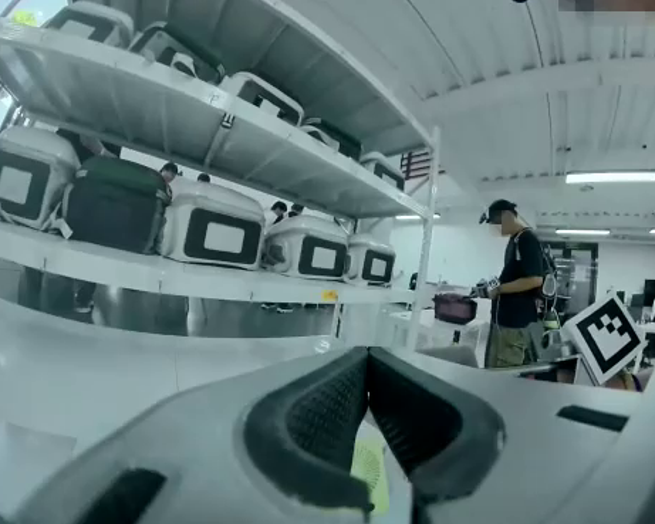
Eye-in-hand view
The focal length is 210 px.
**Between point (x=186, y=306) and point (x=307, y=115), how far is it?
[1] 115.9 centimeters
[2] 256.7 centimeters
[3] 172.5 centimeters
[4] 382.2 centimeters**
2

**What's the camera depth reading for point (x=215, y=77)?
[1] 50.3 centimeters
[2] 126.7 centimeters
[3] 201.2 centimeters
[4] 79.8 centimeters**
1

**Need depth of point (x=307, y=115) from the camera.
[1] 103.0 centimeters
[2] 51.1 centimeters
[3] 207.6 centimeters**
1

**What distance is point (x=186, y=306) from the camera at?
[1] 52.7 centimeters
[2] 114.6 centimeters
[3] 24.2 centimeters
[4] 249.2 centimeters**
4

